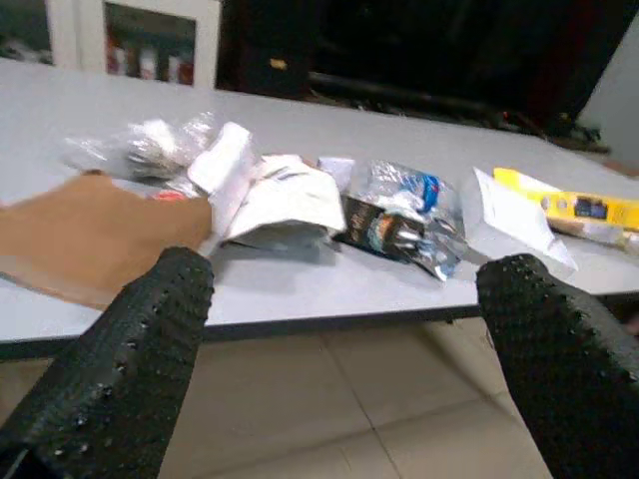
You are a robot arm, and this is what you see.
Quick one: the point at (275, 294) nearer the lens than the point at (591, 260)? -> Yes
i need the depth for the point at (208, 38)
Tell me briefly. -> I'd estimate 1156 millimeters.
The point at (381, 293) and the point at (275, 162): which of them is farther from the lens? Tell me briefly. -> It's the point at (275, 162).
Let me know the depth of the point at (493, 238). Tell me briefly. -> 388 millimeters from the camera.
